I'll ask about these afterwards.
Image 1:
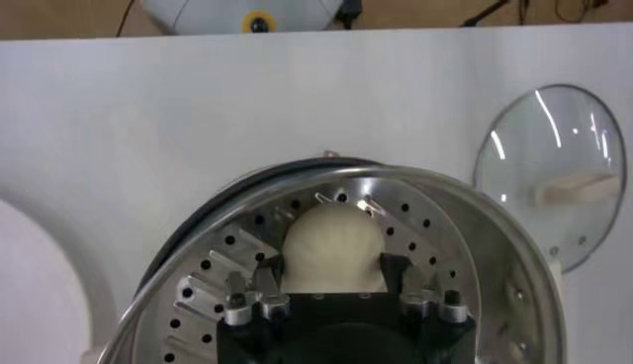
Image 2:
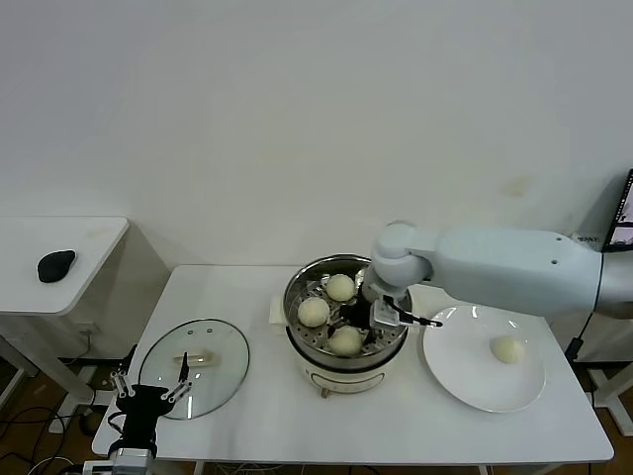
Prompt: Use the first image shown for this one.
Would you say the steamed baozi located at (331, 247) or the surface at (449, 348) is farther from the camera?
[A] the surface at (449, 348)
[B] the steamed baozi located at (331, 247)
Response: [B]

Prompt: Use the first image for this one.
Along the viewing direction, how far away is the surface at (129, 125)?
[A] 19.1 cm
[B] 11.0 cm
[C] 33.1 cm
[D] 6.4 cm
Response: [C]

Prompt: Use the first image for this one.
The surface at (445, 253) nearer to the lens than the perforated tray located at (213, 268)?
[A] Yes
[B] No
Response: [B]

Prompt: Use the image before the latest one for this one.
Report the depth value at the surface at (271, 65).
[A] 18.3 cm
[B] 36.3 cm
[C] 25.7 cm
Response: [B]

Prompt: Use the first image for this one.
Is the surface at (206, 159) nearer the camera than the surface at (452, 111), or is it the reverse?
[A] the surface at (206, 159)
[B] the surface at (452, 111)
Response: [A]

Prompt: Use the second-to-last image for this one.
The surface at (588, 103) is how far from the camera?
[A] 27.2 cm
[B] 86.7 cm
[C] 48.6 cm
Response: [C]

